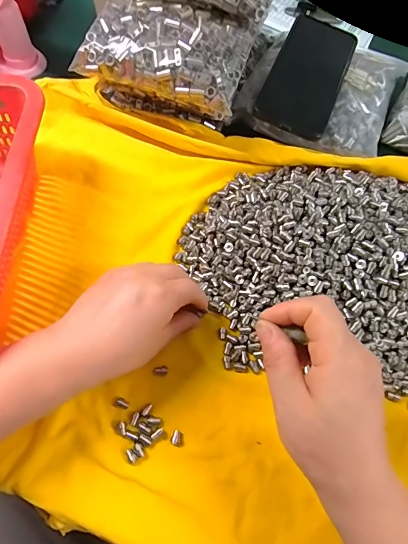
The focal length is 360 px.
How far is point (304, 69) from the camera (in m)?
0.383
